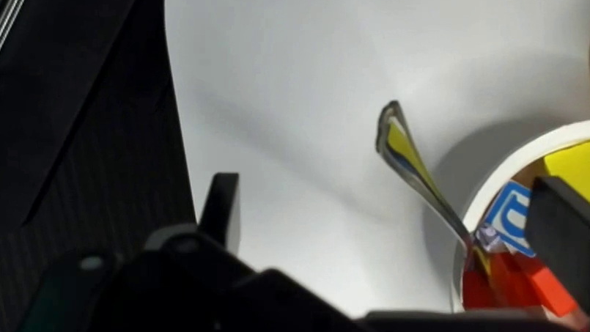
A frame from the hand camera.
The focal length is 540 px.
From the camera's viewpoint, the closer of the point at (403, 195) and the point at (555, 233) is the point at (555, 233).
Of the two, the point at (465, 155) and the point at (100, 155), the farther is the point at (100, 155).
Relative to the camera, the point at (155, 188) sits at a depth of 1.053 meters.
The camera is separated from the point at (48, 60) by 0.304 meters.
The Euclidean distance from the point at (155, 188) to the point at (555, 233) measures 0.970 meters.
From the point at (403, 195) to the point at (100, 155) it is 0.845 meters.
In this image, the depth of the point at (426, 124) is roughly 0.320 meters.
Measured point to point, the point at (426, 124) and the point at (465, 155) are 0.031 meters apart.
